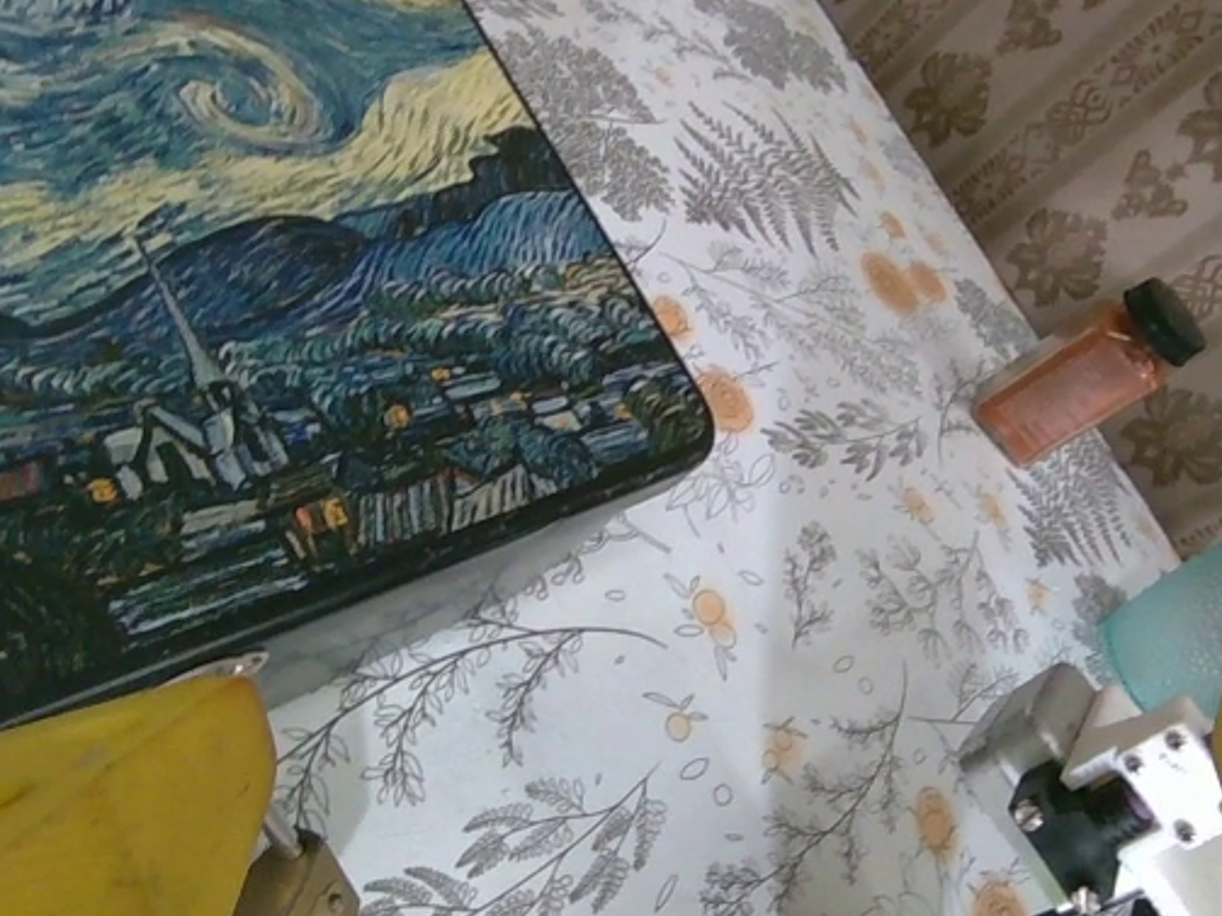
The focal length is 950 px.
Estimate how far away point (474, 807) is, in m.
0.224
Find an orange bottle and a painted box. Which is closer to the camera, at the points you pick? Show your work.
Orange bottle: at (1106, 360), depth ≈ 43.8 cm
Painted box: at (295, 331), depth ≈ 16.3 cm
Depths: 16.3 < 43.8
Closer to the camera: painted box
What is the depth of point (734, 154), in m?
0.477
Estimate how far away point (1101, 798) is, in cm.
18.7
